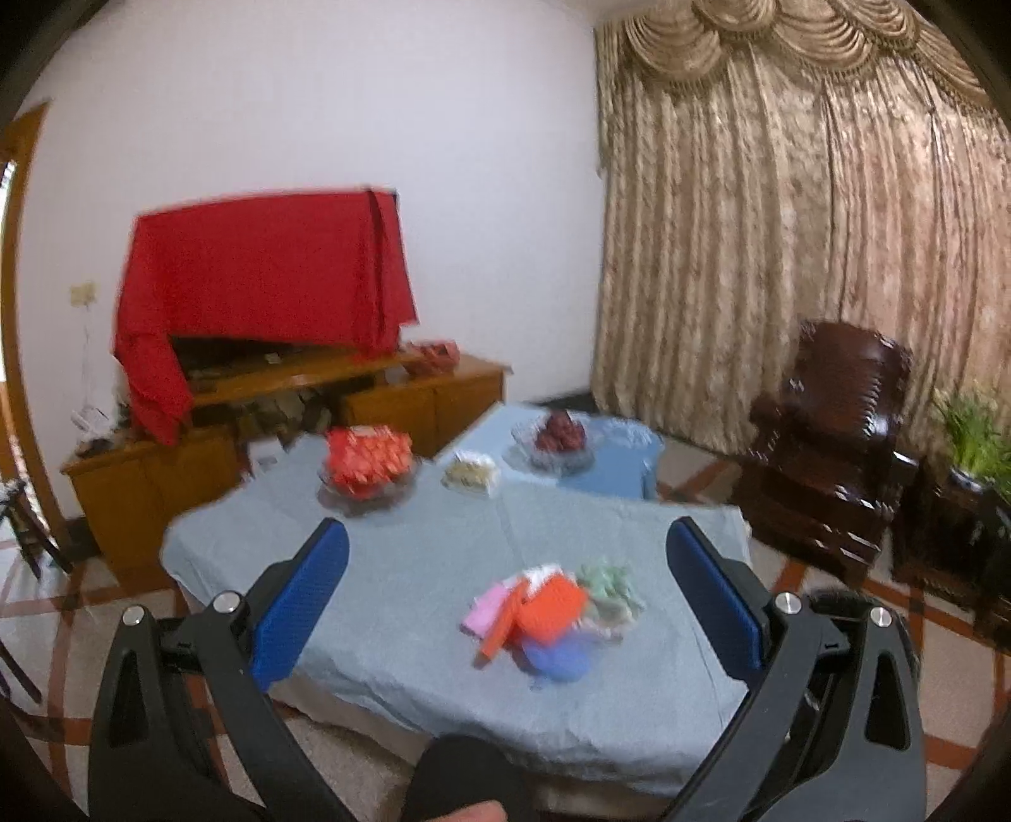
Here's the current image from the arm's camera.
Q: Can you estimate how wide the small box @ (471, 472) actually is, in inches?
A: 3.8 in.
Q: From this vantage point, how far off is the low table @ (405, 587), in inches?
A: 25.6 in.
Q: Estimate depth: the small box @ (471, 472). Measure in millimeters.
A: 960 mm.
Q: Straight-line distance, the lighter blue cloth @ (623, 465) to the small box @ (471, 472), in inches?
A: 18.5 in.
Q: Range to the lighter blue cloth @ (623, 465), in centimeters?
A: 112.8 cm.
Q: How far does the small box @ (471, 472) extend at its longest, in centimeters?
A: 13.9 cm.
